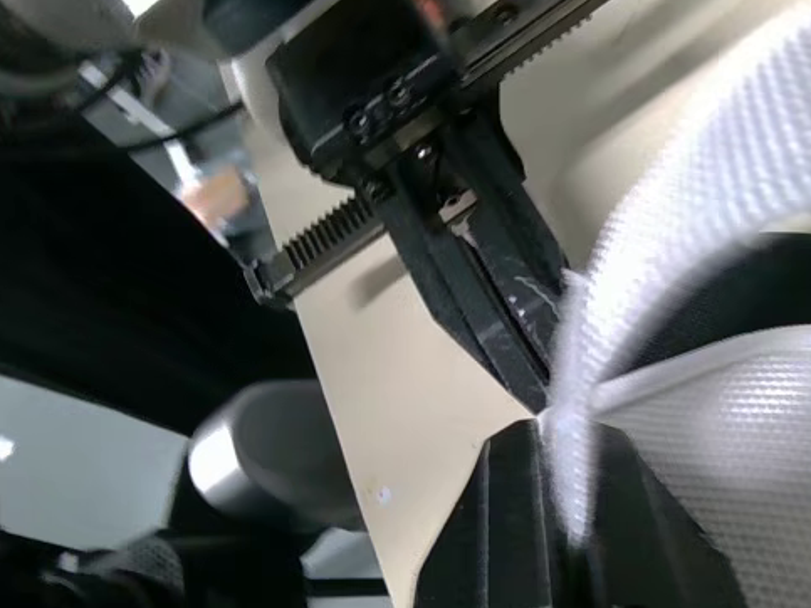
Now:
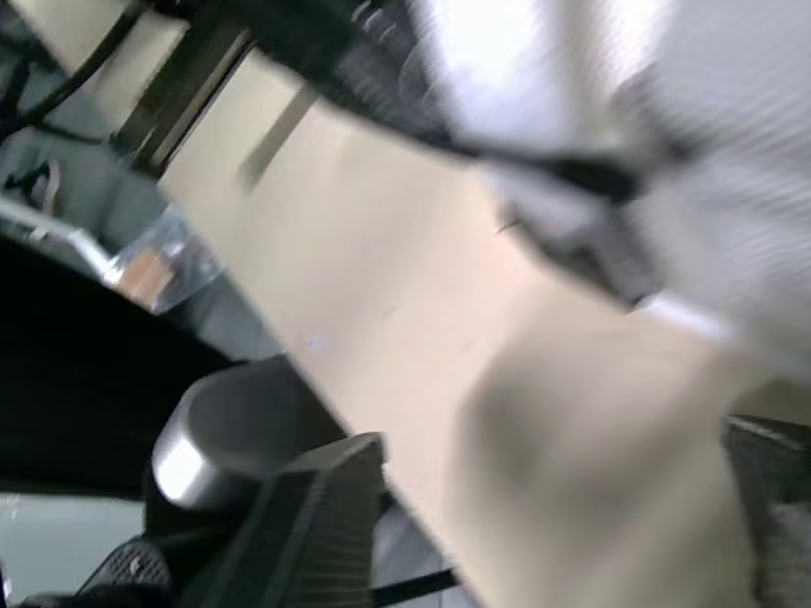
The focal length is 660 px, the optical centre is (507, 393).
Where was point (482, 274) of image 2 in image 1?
hidden
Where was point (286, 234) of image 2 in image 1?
[381, 373]
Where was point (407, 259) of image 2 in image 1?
hidden
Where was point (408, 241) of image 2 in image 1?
hidden
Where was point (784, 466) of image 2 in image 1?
on the gripper
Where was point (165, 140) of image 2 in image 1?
[302, 276]
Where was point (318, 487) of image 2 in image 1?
on the gripper
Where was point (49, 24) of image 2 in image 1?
hidden
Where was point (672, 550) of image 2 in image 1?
out of view
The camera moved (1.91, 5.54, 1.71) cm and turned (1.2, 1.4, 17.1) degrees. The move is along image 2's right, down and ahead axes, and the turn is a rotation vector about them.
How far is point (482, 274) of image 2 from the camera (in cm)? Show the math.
Match in image 1: hidden, so can't triangulate
Estimated depth ≈ 14.3 cm
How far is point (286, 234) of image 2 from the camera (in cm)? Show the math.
Match in image 1: (381, 373)
Lens distortion: small
Corrected for the turn = (381, 373) rotated by (-1.2, -1.4, -17.1) degrees = (366, 427)
Shift in y = 427 − 234 = 193 px
Pixels from centre = 427 − 393 = 34 px
Depth = (focal length × move down − pixels from centre × move ahead) / shift = (660 × 5.54 − 34 × 1.71) / 193 = (3656.4 − 58.14) / 193 = 3598.26 / 193 = 18.6 cm
